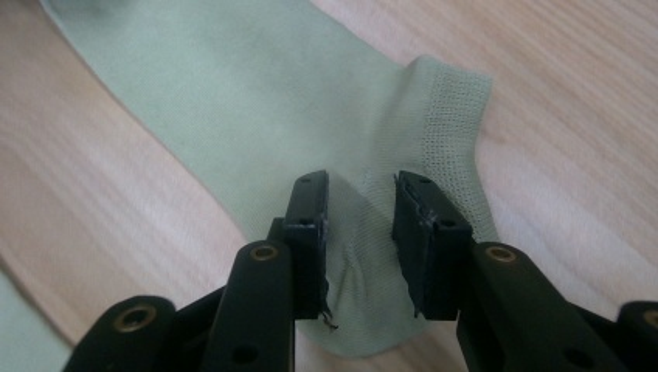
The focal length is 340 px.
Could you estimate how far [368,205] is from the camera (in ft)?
0.32

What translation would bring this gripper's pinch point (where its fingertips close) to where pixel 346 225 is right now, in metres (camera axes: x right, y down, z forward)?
(-0.004, 0.005, -0.017)

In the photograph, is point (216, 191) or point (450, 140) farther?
point (216, 191)

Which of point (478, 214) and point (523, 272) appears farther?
point (478, 214)

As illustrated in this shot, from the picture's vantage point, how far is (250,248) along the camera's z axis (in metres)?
0.07

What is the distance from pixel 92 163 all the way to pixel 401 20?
12.2cm

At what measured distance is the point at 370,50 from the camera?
122 millimetres

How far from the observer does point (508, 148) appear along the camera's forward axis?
0.381 feet

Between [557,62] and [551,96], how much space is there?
0.01m

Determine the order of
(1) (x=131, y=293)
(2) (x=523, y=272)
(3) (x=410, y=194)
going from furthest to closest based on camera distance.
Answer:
1. (1) (x=131, y=293)
2. (3) (x=410, y=194)
3. (2) (x=523, y=272)

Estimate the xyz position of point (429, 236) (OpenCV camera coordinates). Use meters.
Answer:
(0.022, 0.011, 0.072)

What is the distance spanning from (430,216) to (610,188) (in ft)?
0.27

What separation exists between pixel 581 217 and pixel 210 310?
11.8 cm

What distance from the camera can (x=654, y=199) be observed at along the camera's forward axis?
11.3 centimetres

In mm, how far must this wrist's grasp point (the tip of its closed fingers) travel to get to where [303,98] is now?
42

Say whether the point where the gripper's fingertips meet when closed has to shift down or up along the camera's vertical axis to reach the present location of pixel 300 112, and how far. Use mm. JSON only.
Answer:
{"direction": "up", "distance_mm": 32}

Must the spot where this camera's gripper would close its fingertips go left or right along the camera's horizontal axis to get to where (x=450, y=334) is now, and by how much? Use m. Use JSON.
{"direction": "right", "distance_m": 0.030}

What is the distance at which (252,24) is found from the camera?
0.12 metres

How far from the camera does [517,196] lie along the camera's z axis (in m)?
0.11

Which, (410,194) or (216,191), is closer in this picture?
(410,194)

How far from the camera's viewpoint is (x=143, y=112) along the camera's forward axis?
120mm

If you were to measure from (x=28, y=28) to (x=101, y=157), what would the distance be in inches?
2.35

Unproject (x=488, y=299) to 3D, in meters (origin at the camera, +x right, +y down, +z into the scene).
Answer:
(0.029, 0.021, 0.061)

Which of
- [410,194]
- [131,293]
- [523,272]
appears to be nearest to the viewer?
[523,272]

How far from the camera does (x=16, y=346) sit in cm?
10.8

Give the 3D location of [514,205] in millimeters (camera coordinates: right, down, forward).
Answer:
(63, 7, 113)

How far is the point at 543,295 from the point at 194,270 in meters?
0.10
